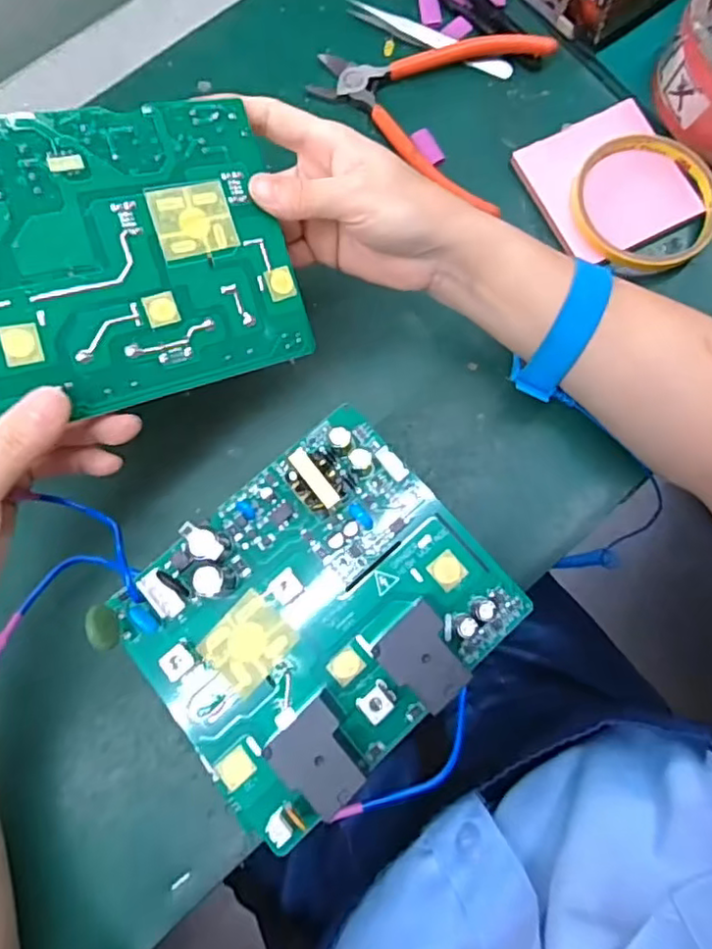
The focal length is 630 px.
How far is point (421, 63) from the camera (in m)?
0.382
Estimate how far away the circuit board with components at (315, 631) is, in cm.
24.0
